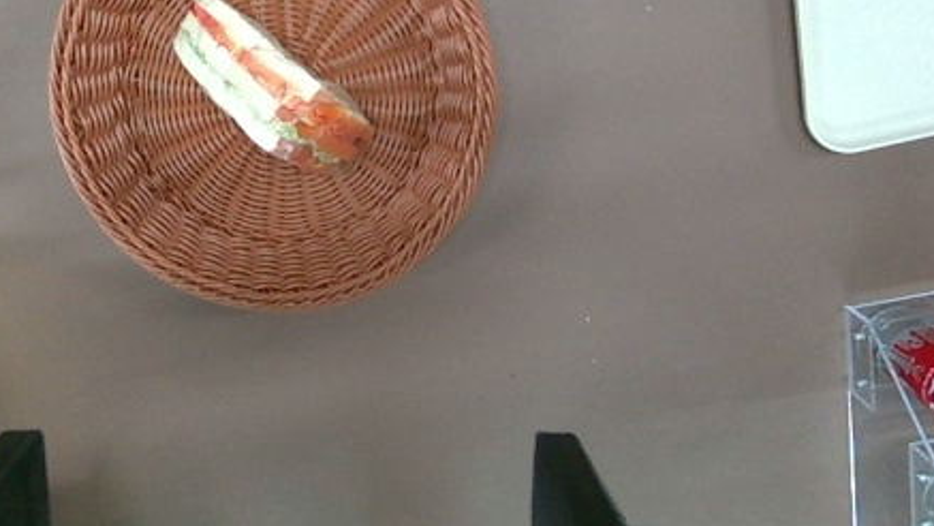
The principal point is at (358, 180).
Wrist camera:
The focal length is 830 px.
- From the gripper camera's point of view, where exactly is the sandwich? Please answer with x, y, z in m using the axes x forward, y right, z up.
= (0.483, -0.051, 0.059)
